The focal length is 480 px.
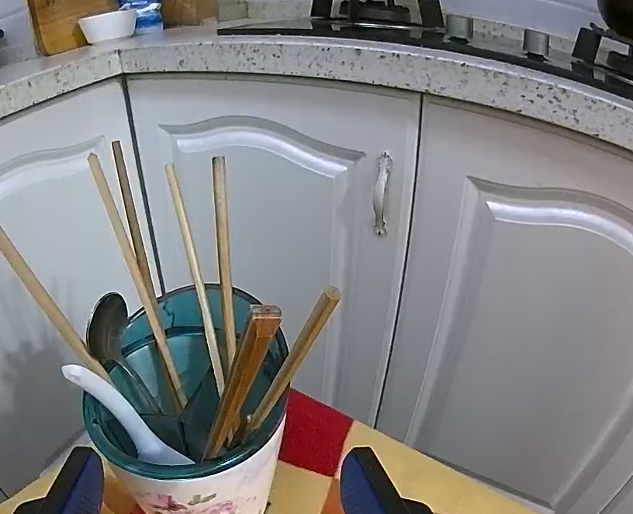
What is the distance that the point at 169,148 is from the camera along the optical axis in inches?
27.73

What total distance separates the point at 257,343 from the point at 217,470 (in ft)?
0.323

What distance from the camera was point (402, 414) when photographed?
2.448ft

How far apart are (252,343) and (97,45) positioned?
82.9 centimetres

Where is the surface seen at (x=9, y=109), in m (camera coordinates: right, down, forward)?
(-0.360, -0.199, 0.482)

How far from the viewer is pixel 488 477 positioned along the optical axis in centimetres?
71.8

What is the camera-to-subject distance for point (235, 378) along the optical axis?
0.171m

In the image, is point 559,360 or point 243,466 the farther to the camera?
point 559,360

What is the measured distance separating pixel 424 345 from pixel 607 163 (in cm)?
35.9

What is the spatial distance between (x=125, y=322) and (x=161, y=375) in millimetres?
48

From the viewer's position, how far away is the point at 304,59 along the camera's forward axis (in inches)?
20.34

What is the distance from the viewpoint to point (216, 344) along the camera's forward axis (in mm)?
289

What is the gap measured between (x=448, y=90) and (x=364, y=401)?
0.520 metres

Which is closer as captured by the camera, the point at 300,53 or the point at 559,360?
the point at 300,53

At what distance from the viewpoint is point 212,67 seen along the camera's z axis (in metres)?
0.574

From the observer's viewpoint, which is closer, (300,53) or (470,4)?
(300,53)

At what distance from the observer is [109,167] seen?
0.701m

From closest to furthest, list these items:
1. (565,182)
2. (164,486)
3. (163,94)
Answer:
1. (164,486)
2. (565,182)
3. (163,94)

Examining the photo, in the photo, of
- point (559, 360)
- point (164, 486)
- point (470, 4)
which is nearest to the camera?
point (164, 486)

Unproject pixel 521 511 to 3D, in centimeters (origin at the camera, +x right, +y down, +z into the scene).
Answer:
(16.9, 18.3, 30.8)

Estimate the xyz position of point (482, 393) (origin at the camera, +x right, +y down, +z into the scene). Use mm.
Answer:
(249, 186, 650)

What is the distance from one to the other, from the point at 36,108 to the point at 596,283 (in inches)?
28.64

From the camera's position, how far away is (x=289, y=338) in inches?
30.89
